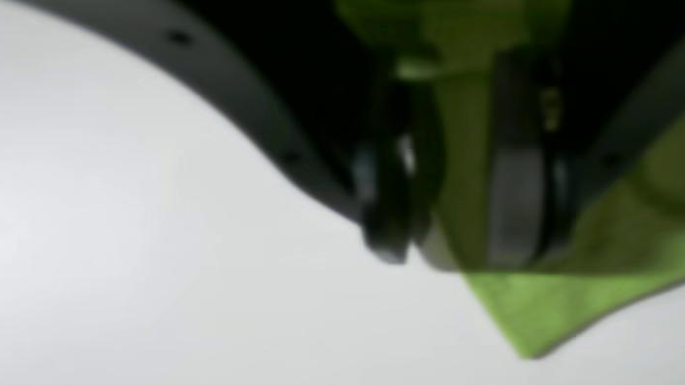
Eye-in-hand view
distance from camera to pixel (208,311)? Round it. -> 4 in
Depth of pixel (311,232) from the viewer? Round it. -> 4 in
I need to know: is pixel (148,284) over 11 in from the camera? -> No
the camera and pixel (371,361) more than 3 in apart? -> Yes
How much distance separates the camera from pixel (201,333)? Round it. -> 4 in
